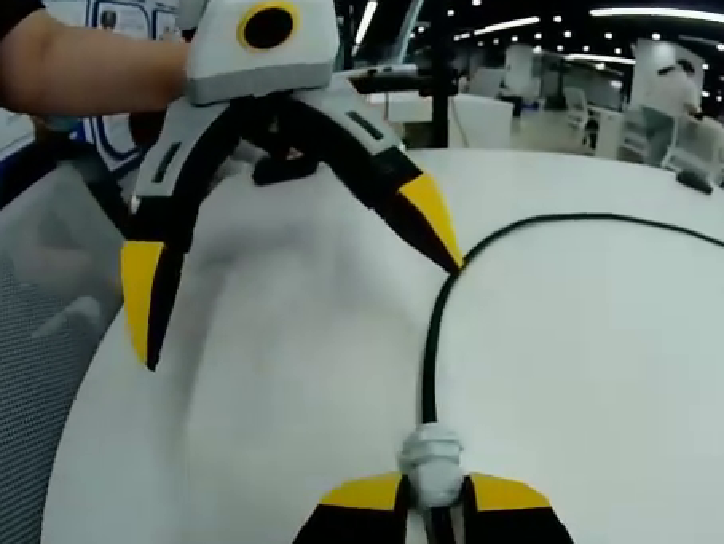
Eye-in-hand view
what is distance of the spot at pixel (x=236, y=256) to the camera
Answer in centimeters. Approximately 27.0cm
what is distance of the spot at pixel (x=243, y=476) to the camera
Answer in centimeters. Approximately 11.4cm
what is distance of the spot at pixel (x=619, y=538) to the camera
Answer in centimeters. Approximately 6.4cm
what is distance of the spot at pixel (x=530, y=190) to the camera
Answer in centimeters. Approximately 33.8cm
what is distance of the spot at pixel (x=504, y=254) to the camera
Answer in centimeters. Approximately 22.8cm
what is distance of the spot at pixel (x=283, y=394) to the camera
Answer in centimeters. Approximately 14.8cm
